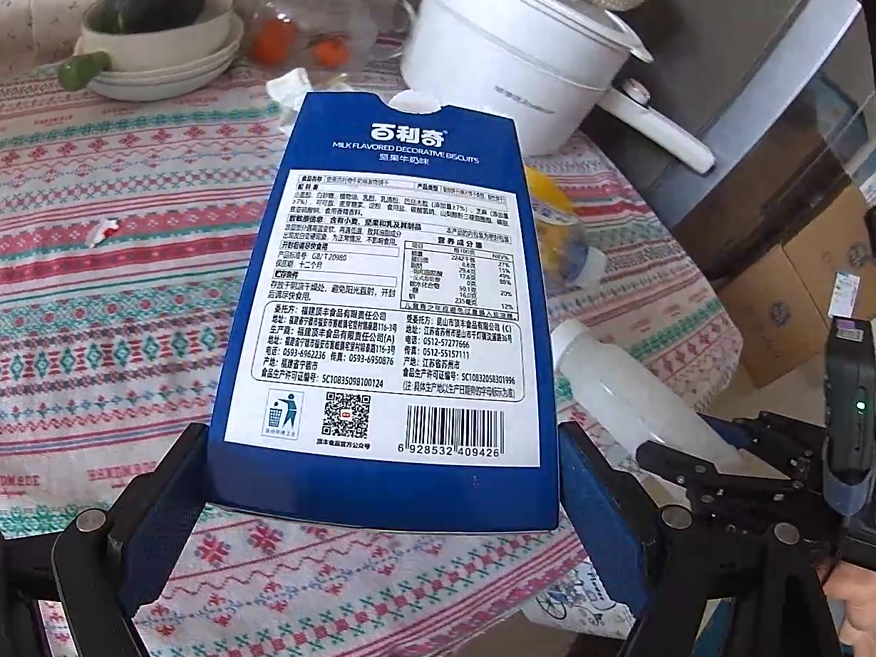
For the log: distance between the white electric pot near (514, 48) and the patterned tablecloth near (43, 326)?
0.418 m
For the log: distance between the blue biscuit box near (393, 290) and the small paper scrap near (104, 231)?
0.245 m
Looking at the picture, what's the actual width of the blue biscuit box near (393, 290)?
0.081 m
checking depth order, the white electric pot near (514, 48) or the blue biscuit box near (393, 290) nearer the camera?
the blue biscuit box
